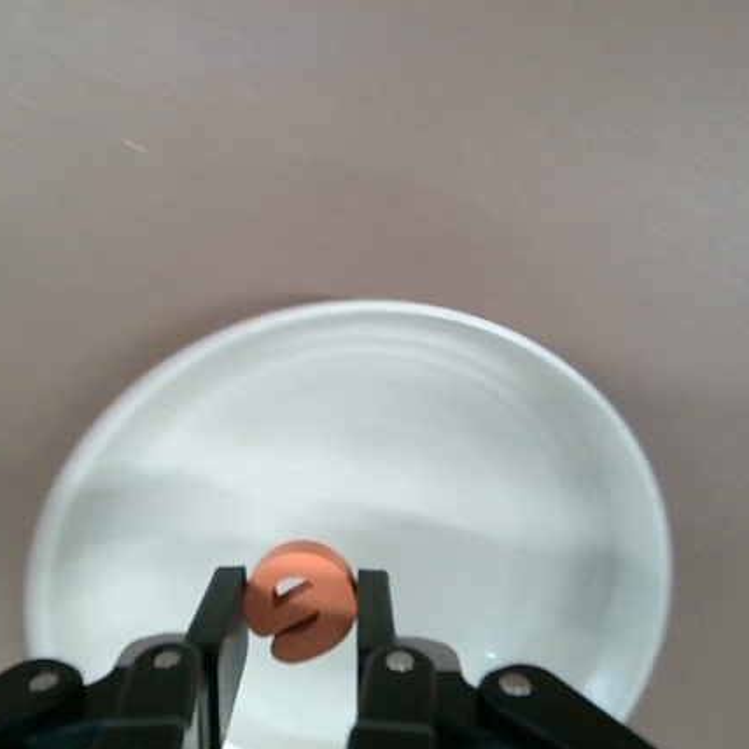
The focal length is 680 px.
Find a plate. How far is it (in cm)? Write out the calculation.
Pixel: (408, 436)
Endpoints: (57, 477), (665, 521)
Span in the image = √((665 - 57)² + (521 - 477)²) = 610 px
Physical span ≈ 18.5 cm
Depth = focal length × physical span / span in the image = 680 × 18.5 / 610 = 20.6 cm
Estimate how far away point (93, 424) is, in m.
0.216
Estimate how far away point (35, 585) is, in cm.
19.6
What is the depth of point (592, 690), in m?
0.233
